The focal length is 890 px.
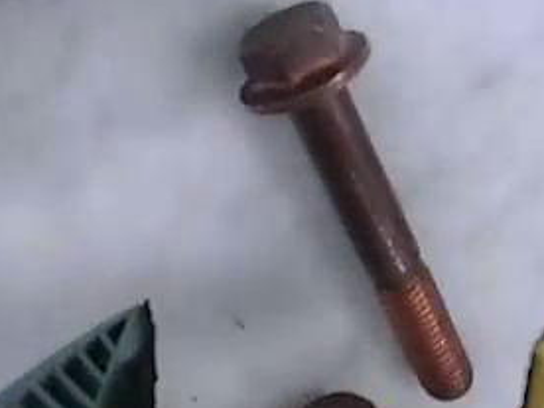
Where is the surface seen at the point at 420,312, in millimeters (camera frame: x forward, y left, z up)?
(170, -28, -20)

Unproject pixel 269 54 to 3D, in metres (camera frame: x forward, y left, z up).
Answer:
(0.152, 0.001, 0.026)

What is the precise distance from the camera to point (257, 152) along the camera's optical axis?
0.170 m

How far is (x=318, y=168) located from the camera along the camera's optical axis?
0.539 feet

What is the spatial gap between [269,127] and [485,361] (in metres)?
0.069

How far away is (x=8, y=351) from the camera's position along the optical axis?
166 mm

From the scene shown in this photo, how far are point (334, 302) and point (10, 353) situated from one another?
0.210 feet

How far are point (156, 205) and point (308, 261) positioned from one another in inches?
1.28

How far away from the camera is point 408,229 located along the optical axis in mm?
169

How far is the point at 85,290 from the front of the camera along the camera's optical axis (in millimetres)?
167

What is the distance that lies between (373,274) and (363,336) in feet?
0.064

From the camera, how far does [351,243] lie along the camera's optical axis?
0.170m

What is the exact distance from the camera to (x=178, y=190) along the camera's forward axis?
16.8 centimetres

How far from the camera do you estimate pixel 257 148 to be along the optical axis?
0.170 meters

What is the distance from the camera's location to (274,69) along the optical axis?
15.2 cm

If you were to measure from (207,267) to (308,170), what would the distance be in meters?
0.027

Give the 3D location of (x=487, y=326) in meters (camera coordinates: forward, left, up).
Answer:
(0.189, -0.045, -0.025)

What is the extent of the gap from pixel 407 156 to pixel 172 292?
5.3 cm
